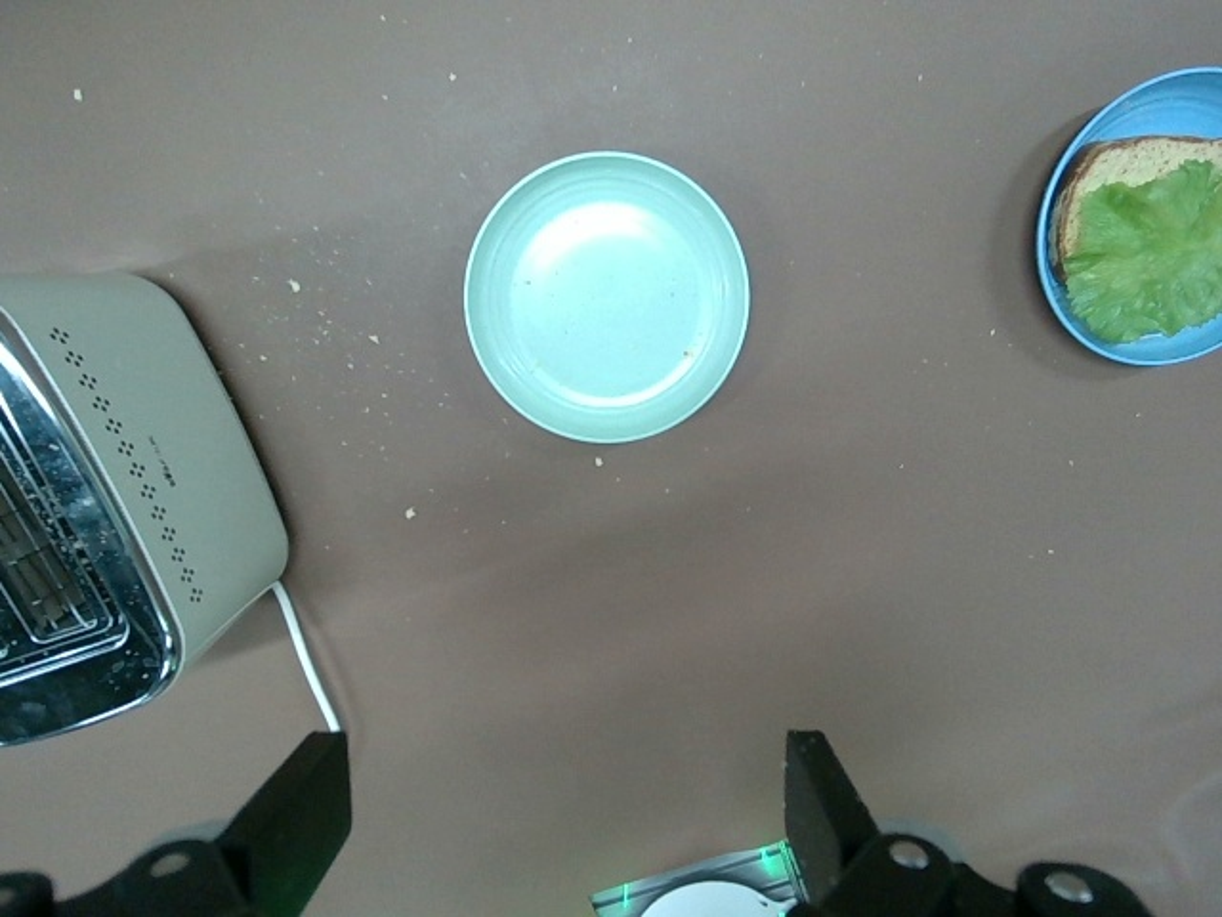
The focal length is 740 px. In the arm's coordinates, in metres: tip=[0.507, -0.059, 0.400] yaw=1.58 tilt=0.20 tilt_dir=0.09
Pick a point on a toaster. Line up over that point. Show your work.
Toaster: at (142, 530)
Where the gripper would land: (592, 397)
Gap right in the image ≈ -0.242 m
Gap up in the image ≈ -0.033 m
Image right, in the arm's axes = (cos(yaw), sin(yaw)) = (cos(1.58), sin(1.58)) = (-0.009, 1.000)
Image up, in the arm's axes = (-sin(yaw), cos(yaw)) = (-1.000, -0.009)
Move = gap right * image right + gap up * image up = -0.242 * (-0.009, 1.000) + (-0.033) * (-1.000, -0.009) = (0.035, -0.242) m
New position = tip + move = (0.507, -0.059) + (0.035, -0.242) = (0.542, -0.301) m
Distance to move = sqrt(0.035^2 + (-0.242)^2) = 0.245 m
Lined up already (within 0.02 m)? 0.245 >= 0.02, so no
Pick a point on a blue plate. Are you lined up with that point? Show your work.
Blue plate: at (608, 295)
Where the gripper would land: (592, 397)
Gap right in the image ≈ 0.013 m
Gap up in the image ≈ 0.074 m
Image right, in the arm's axes = (cos(yaw), sin(yaw)) = (cos(1.58), sin(1.58)) = (-0.009, 1.000)
Image up, in the arm's axes = (-sin(yaw), cos(yaw)) = (-1.000, -0.009)
Move = gap right * image right + gap up * image up = 0.013 * (-0.009, 1.000) + 0.074 * (-1.000, -0.009) = (-0.074, 0.012) m
New position = tip + move = (0.507, -0.059) + (-0.074, 0.012) = (0.433, -0.047) m
Distance to move = sqrt((-0.074)^2 + 0.012^2) = 0.075 m
Lined up (within 0.02 m)? 0.075 >= 0.02, so no
